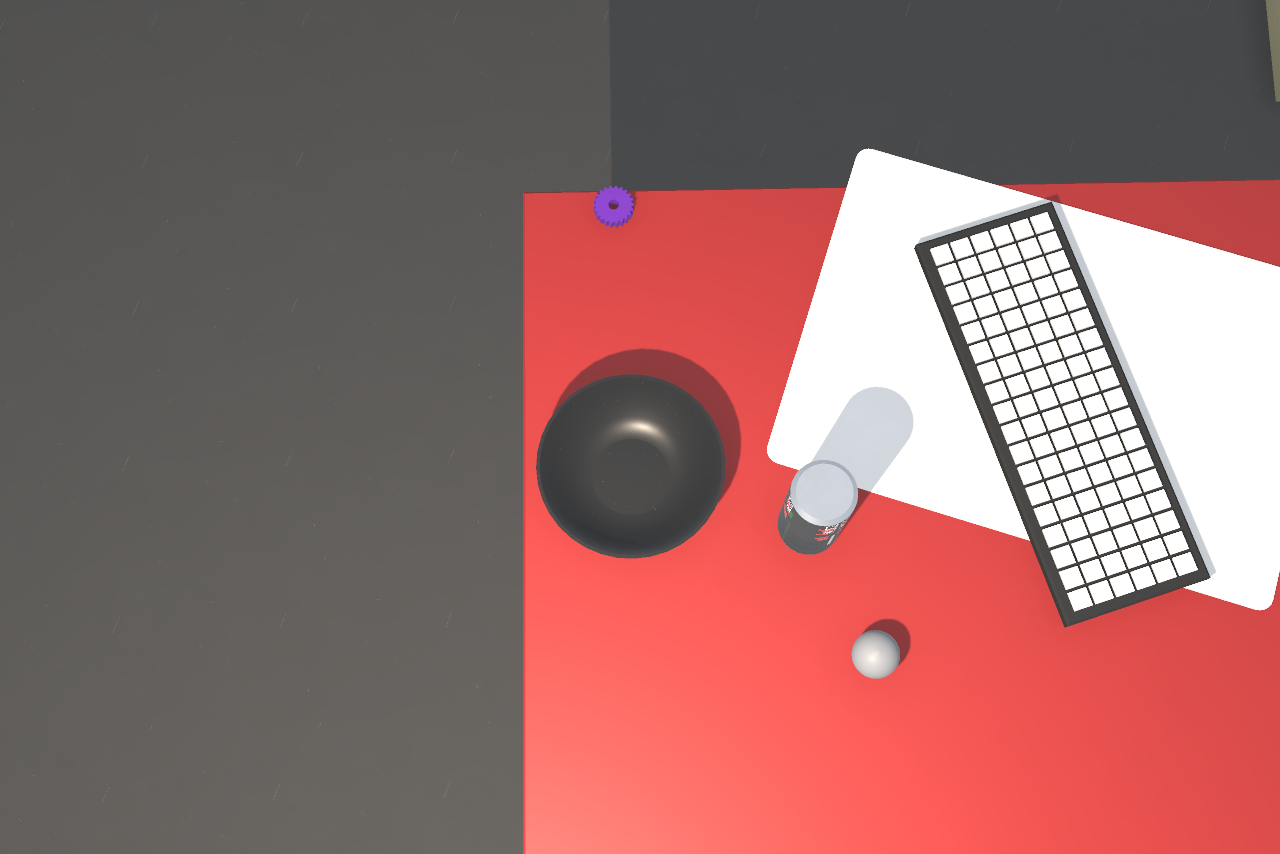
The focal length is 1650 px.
<question>Let me know the depth of the spot at pixel 1070,505. Measure in feet.</question>
<answer>4.6 feet</answer>
<question>Estimate the distance from the camera to the bowl @ 630,466. Measure in feet.</question>
<answer>4.7 feet</answer>
<question>Less than 6.5 feet between the lens and the can @ 817,506? Return a boolean.</question>
<answer>true</answer>
<question>How far away from the viewer does the spot at pixel 1006,169 sit? Measure in feet.</question>
<answer>7.0 feet</answer>
<question>From the spot at pixel 348,147, how far is the gear @ 615,199? Measure in feet.</question>
<answer>2.6 feet</answer>
<question>I need the depth offset of the spot at pixel 348,147 relative to the spot at pixel 812,478, please. Measure in feet.</question>
<answer>2.8 feet</answer>
